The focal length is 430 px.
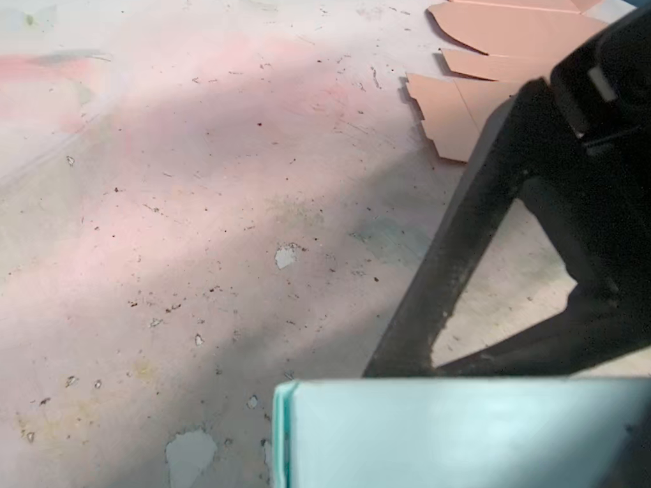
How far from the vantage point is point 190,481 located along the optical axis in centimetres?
15.2

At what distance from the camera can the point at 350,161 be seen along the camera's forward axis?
0.28 meters

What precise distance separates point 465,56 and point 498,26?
0.08 meters

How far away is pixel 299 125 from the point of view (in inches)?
11.63

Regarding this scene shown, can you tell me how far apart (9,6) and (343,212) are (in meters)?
0.32

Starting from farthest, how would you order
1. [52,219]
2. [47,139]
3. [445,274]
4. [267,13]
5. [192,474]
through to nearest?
[267,13]
[47,139]
[52,219]
[192,474]
[445,274]

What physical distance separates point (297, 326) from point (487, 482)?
0.14m

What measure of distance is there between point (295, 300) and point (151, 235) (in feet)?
0.27

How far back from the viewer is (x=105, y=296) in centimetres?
19.2

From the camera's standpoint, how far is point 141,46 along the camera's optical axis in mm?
327

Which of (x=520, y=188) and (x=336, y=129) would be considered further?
(x=336, y=129)

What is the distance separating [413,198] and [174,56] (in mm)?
208

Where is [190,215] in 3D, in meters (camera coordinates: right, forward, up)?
(-0.075, 0.230, 0.013)

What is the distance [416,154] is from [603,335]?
0.20 metres

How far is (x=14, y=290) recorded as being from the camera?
0.607ft

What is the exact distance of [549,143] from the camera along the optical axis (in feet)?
0.35

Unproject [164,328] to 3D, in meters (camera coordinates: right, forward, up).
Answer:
(-0.073, 0.187, -0.036)

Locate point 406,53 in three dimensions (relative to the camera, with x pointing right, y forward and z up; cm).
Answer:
(6.7, 38.2, 15.0)

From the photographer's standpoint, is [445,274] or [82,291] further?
[82,291]

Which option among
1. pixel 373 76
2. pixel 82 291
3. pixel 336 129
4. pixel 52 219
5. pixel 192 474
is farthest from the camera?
pixel 373 76

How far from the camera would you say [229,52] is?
34.1cm

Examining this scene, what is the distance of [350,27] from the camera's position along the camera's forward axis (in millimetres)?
398

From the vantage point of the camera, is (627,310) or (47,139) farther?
(47,139)
